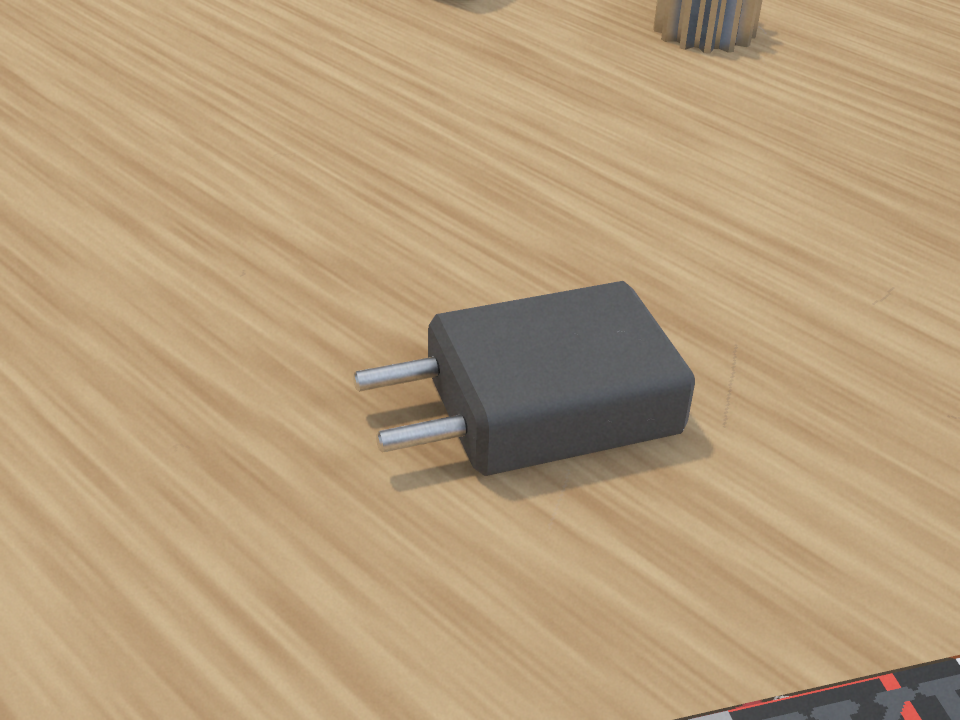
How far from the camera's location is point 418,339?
278 mm

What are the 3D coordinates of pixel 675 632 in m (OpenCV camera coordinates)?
(0.035, 0.049, 0.216)

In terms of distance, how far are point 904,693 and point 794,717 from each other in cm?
1.1

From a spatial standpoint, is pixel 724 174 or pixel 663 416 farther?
pixel 724 174

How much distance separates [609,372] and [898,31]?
236 millimetres

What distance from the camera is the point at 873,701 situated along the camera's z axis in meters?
0.10

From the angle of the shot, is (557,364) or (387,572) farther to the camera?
(557,364)

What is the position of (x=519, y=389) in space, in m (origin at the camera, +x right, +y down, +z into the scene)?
(0.008, 0.006, 0.239)

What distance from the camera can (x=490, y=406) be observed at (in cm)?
23.5

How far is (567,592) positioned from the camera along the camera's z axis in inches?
8.77

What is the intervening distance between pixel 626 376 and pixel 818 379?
5.4cm

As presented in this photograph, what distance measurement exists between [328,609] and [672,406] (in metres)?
0.08

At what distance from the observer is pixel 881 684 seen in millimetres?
107

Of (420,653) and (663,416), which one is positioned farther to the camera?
(663,416)

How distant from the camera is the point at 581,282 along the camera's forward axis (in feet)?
0.97

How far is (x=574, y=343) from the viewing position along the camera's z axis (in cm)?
25.1

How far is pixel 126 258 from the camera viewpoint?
0.30 meters

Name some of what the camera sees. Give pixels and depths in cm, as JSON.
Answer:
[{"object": "plug", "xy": [545, 379], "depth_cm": 24.2}]
